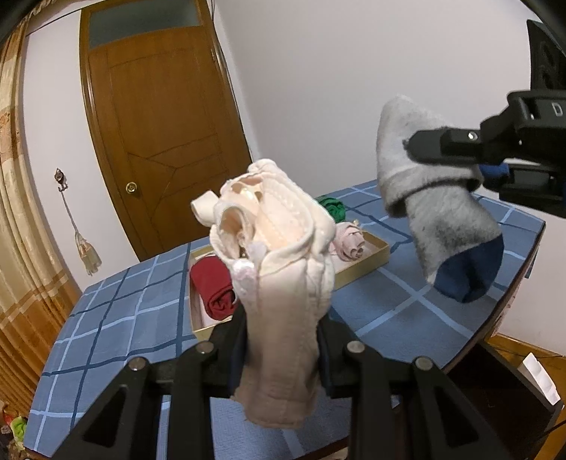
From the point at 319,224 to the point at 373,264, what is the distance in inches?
9.98

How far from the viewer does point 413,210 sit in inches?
4.18

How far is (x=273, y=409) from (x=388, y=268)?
287 millimetres

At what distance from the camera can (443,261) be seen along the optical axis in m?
0.10

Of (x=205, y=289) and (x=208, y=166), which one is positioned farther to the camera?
(x=208, y=166)

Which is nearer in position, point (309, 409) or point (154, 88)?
point (309, 409)

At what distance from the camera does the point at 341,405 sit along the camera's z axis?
15.3 centimetres

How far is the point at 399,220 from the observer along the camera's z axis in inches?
17.24

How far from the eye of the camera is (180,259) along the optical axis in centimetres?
51.3

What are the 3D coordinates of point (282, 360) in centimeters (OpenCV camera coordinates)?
(0.0, 5.0, 7.8)

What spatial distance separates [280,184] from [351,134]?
0.90m

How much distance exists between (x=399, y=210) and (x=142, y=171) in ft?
4.20

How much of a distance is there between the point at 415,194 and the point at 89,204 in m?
1.33

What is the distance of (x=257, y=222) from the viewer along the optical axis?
0.317ft

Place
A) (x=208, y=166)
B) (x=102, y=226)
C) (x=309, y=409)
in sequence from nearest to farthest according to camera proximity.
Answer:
1. (x=309, y=409)
2. (x=102, y=226)
3. (x=208, y=166)

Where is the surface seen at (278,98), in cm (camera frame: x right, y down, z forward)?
(-2.1, -71.2, 109.2)

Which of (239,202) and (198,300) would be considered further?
(198,300)

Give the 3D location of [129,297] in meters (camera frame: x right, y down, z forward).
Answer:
(-0.332, 0.141, 0.400)

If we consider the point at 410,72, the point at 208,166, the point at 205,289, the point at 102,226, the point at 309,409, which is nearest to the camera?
the point at 309,409

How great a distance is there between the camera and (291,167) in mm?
1283

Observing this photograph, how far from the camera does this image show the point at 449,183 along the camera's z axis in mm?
92

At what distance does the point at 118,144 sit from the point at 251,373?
131.1 centimetres

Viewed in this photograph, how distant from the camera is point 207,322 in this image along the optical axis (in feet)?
0.96
